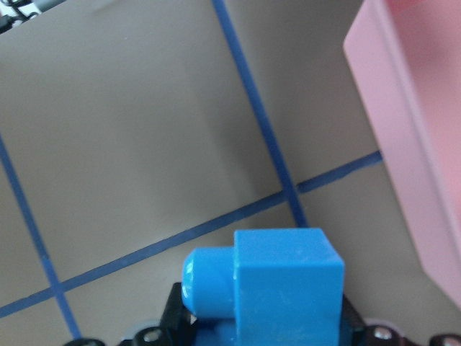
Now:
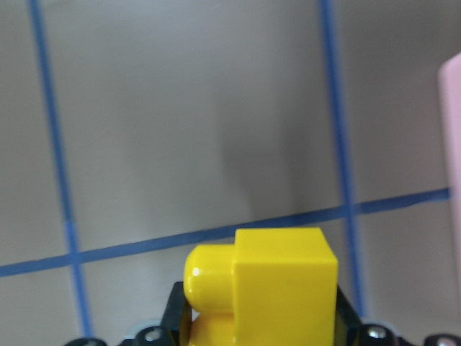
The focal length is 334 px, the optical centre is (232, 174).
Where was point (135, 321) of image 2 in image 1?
hidden
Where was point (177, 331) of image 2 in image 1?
on the gripper
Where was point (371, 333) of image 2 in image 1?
on the gripper
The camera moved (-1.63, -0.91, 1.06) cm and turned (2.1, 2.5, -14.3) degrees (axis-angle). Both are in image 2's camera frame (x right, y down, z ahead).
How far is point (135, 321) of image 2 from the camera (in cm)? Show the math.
Match in image 1: hidden, so can't triangulate
Depth ≈ 30.5 cm
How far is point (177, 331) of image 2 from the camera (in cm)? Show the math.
Match in image 1: it moves with the camera, so can't triangulate
Depth ≈ 11.0 cm
